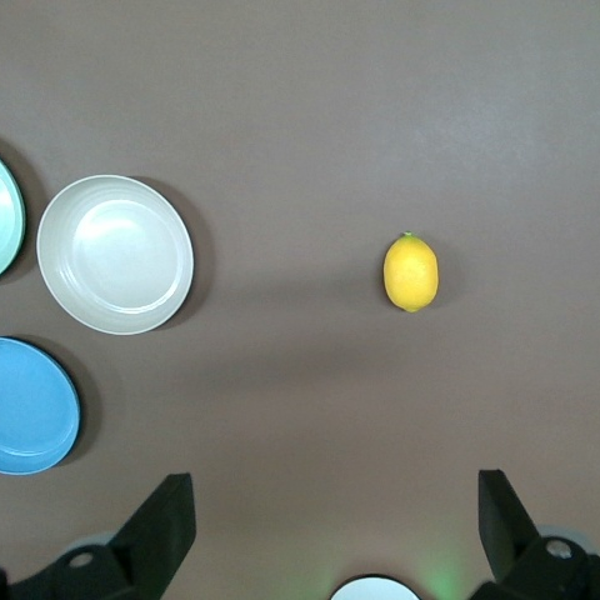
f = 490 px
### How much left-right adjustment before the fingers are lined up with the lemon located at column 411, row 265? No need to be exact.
0.06 m to the right

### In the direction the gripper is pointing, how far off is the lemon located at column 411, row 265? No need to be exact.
0.39 m

